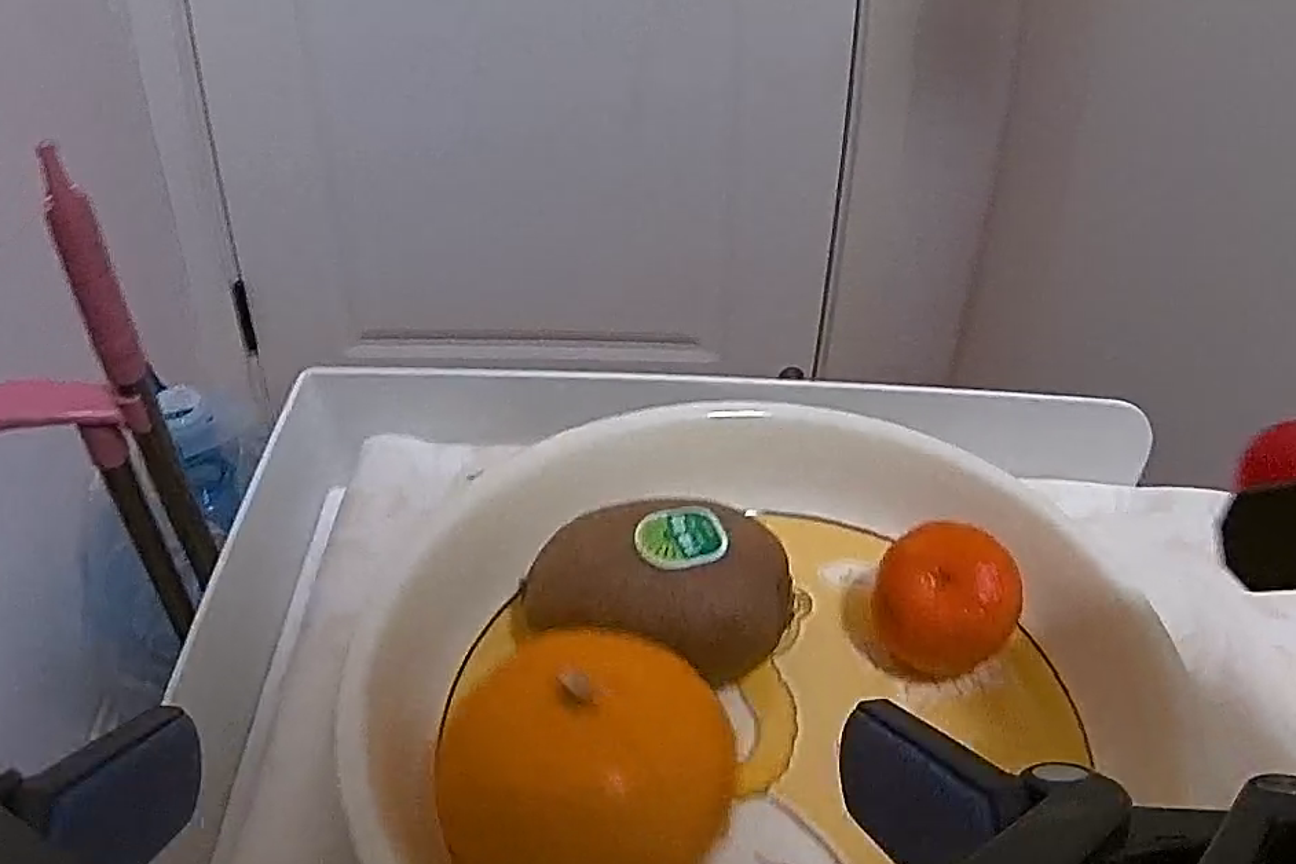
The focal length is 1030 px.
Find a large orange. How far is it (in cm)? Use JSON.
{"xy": [584, 768], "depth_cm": 17.8}
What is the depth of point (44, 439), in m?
0.94
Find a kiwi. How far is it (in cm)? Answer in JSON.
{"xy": [689, 575], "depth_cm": 22.7}
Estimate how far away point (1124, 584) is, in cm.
22.9
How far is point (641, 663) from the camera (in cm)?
19.4
